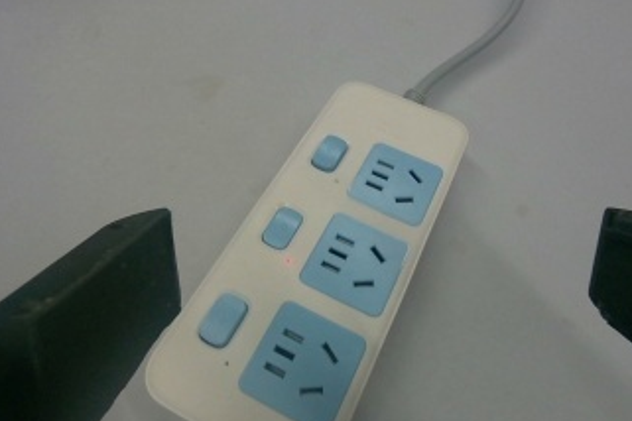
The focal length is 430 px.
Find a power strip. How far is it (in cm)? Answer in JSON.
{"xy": [266, 351], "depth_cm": 14.8}
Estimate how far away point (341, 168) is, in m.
0.189
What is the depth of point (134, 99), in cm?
24.0
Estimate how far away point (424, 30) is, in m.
0.285
